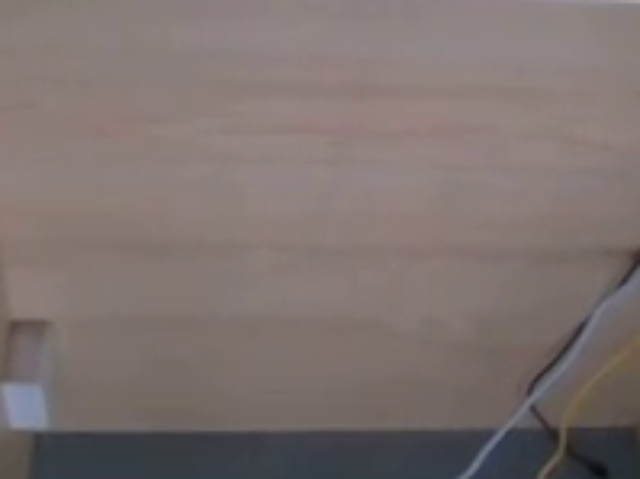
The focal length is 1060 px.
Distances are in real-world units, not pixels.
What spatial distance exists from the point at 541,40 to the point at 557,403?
52.0 centimetres

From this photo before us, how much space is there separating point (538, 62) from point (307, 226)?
26.9cm

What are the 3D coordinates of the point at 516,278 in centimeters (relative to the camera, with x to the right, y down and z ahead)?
(20.2, 4.1, 110.7)

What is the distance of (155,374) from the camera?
1174 mm

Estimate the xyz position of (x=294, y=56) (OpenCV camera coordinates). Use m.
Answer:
(-0.022, -0.151, 0.886)

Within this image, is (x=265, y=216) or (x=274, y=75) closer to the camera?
(x=274, y=75)

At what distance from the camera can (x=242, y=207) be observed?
1003mm

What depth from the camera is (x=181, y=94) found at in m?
0.904

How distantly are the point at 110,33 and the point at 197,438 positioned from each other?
22.20 inches

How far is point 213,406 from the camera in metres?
1.227

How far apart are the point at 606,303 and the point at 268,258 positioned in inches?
14.37

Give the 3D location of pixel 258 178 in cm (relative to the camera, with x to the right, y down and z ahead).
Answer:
(-5.7, -5.5, 97.8)

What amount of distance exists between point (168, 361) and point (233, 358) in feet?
0.230

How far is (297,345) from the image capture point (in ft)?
3.804

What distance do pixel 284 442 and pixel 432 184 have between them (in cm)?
41.4

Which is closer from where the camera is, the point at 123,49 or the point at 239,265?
the point at 123,49

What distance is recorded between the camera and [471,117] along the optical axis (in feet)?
3.107

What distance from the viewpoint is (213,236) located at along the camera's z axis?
102.9 cm

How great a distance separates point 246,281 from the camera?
1.079 metres

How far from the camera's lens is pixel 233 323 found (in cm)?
112.4
